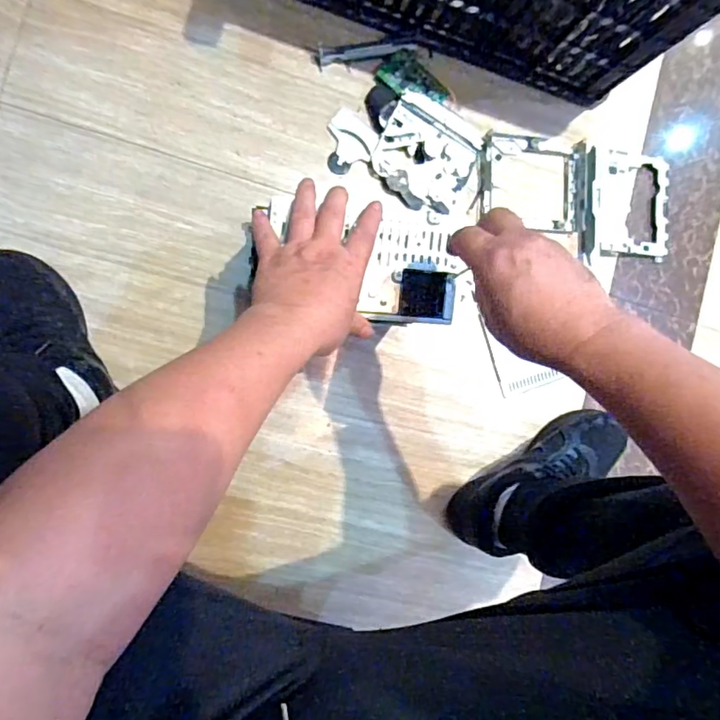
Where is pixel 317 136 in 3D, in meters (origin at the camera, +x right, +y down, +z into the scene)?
(-0.055, -0.289, 0.675)

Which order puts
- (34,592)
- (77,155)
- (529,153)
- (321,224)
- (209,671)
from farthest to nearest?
(529,153) > (77,155) > (321,224) > (209,671) > (34,592)

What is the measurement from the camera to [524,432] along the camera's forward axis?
2.363 ft

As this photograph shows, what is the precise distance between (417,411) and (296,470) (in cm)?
17.4

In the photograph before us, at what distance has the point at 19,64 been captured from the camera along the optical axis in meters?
0.623

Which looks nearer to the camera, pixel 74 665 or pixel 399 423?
pixel 74 665

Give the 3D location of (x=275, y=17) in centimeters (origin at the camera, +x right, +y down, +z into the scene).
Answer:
(-10.8, -43.8, 66.8)

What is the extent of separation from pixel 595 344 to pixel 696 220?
2.005 ft

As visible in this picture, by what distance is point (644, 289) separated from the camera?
756 mm

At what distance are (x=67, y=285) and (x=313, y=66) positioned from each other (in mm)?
411

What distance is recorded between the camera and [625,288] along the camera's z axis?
754mm

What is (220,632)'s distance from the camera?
32.3 centimetres

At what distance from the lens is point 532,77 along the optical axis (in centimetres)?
71.6

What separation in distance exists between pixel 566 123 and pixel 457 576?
2.106 ft

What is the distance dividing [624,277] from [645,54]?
28.0 cm

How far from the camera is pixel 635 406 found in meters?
0.291

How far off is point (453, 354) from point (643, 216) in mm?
354

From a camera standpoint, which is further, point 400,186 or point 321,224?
point 400,186

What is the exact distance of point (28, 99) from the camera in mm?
624

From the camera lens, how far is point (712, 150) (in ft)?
2.575

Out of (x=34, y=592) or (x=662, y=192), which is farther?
(x=662, y=192)

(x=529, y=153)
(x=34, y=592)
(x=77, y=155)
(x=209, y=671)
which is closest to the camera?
(x=34, y=592)

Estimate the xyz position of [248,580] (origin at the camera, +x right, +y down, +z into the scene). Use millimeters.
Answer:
(-137, 272, 642)
